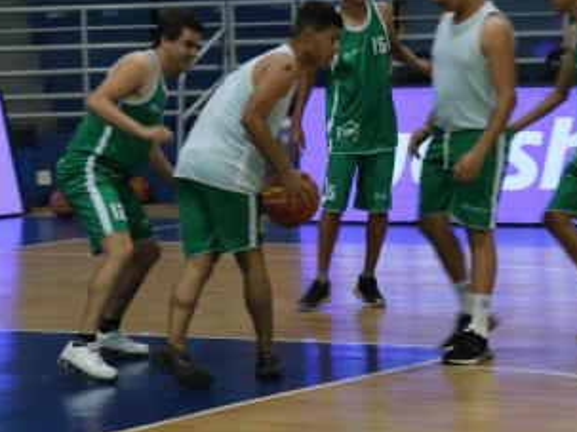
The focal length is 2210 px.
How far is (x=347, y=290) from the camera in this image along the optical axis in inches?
525

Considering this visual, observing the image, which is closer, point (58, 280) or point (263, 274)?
point (263, 274)

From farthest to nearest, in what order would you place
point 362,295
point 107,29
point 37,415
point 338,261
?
point 107,29 → point 338,261 → point 362,295 → point 37,415

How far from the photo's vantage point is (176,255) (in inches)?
612

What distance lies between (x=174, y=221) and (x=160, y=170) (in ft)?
25.8

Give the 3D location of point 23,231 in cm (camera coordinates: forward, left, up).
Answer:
(1778, 213, -12)

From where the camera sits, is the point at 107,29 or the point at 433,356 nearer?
the point at 433,356

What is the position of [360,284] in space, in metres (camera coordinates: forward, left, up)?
(12.49, -0.40, -0.38)

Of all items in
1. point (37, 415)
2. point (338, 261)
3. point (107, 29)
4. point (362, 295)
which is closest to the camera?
point (37, 415)

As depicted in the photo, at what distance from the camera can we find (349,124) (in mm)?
12375

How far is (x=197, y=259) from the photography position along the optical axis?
385 inches

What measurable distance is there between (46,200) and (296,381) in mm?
11021

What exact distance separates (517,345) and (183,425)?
8.64ft

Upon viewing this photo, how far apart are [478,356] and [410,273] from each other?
13.3 feet

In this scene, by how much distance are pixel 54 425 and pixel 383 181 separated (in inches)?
159

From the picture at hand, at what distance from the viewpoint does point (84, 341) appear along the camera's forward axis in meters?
9.97

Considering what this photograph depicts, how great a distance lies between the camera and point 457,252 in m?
10.8

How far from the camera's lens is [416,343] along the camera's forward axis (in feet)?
36.2

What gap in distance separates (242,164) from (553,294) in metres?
3.76

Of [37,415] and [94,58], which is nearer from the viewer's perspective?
[37,415]

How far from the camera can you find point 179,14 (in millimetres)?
9715

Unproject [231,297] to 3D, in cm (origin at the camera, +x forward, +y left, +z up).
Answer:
(1301, 33, -48)

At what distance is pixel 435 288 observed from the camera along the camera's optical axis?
13.4 m
